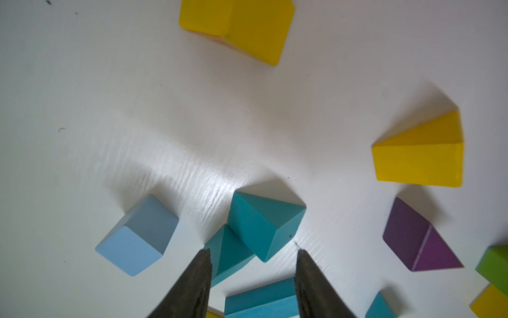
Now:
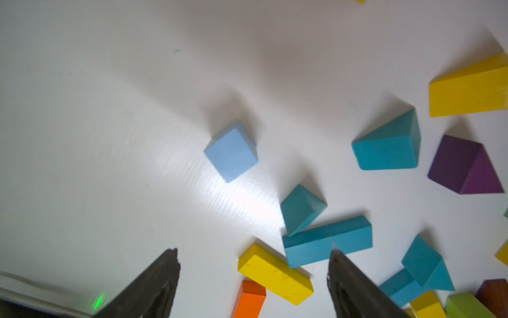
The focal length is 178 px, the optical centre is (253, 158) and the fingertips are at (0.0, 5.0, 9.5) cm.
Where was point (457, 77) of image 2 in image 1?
[399, 145]
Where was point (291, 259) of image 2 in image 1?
out of view
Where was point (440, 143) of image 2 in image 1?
[392, 205]
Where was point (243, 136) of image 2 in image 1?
[136, 233]
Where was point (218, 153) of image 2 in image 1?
[113, 249]
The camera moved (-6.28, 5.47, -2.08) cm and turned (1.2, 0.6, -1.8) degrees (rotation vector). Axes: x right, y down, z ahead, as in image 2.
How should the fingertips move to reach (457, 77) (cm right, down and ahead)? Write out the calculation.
In image 1: (399, 145)
Lens distortion: small
Without the rotation = (399, 145) rotated by (-1.2, -0.6, 1.8) degrees = (396, 153)
Shift in y = 153 - 77 = 76 px
Pixels from centre = 153 - 158 = -5 px
Depth = (focal length * move down - pixels from centre * move ahead) / shift = (178 * 5.47 - (-5) * (-2.08)) / 76 = (973.66 - 10.4) / 76 = 963.26 / 76 = 12.7 cm
Right of the camera ~ 14.6 cm
Down from the camera ~ -5.4 cm
Offset = (right, down, depth) - fingertips = (14.6, -5.4, 12.7) - (0.0, 5.0, 9.5) = (14.6, -10.4, 3.2) cm
Between the fingers? no
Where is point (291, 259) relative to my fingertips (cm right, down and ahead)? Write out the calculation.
In image 1: out of view, so can't triangulate
Estimated depth ~ 18.4 cm
Right of the camera ~ 4.0 cm
Down from the camera ~ 9.8 cm
Offset = (right, down, depth) - fingertips = (4.0, 9.8, 18.4) - (0.0, 5.0, 9.5) = (4.0, 4.8, 8.9) cm
Between the fingers? no
